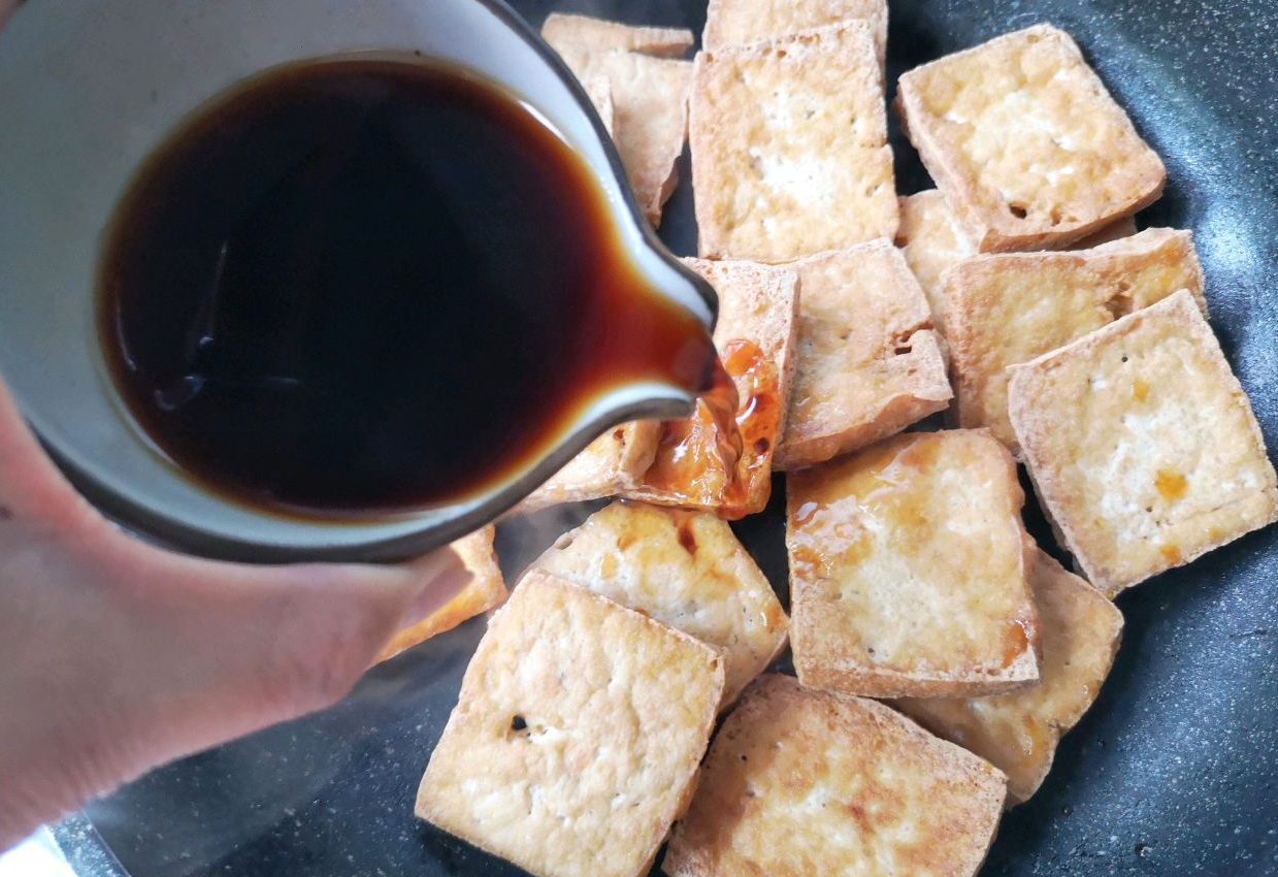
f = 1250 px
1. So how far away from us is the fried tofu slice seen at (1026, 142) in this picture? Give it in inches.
approximately 10.1 inches
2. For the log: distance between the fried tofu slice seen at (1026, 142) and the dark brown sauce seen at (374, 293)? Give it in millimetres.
approximately 148 millimetres
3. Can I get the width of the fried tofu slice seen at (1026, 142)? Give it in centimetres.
approximately 4.5 centimetres
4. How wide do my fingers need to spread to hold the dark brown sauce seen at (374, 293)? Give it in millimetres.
approximately 61 millimetres
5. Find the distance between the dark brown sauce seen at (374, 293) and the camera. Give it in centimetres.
approximately 17.5 centimetres
